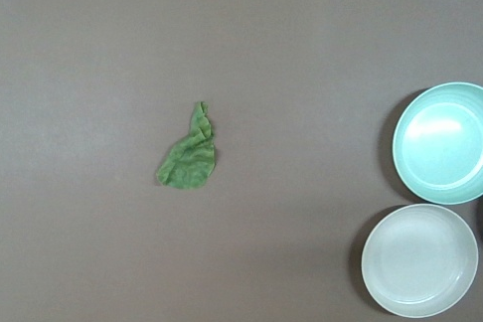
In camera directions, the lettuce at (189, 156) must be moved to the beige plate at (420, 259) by 40.2 cm right, 17.6 cm down and 2.1 cm forward.
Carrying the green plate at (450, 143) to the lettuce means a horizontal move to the left in the frame.
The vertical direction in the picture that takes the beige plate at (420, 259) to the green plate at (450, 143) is up.
